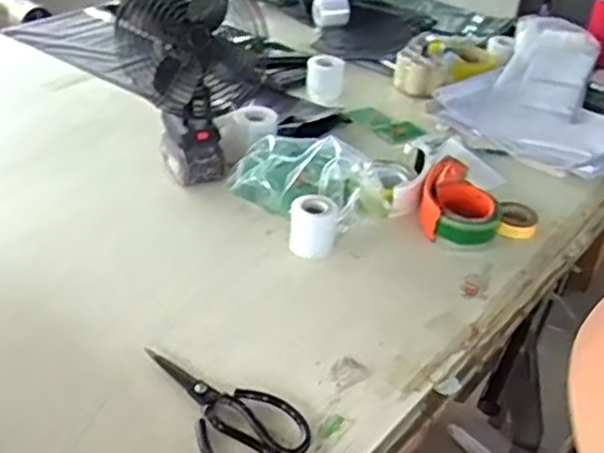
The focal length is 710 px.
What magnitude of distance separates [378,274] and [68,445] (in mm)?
412

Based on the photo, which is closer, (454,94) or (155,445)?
(155,445)

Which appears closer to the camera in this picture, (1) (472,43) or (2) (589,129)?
(2) (589,129)

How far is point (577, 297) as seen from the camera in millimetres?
1856

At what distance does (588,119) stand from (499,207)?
0.941 feet

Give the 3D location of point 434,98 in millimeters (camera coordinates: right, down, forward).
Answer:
(228, -221, 1223)

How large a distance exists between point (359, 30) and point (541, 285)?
0.694 meters

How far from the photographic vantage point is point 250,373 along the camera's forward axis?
2.532 feet

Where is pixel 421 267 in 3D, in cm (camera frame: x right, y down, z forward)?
(15.5, 5.3, 92.1)

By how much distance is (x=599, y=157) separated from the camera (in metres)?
1.098

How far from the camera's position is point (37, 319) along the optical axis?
2.756 feet

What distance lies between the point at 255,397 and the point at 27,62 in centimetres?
84.6

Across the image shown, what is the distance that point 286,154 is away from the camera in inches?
39.69

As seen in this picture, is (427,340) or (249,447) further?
(427,340)

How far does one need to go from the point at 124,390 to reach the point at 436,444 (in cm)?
104.5

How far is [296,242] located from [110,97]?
523 mm

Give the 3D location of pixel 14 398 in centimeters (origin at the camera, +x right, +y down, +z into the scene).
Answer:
(-29.8, 17.8, 74.1)

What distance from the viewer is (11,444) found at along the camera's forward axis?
69.4cm

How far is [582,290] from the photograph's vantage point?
73.60 inches

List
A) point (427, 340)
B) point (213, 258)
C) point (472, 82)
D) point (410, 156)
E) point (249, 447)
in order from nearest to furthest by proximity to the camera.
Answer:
point (249, 447) < point (427, 340) < point (213, 258) < point (410, 156) < point (472, 82)

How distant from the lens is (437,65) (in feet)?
4.101

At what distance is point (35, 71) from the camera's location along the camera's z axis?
128.6cm

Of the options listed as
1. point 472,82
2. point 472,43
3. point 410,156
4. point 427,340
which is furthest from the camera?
point 472,43
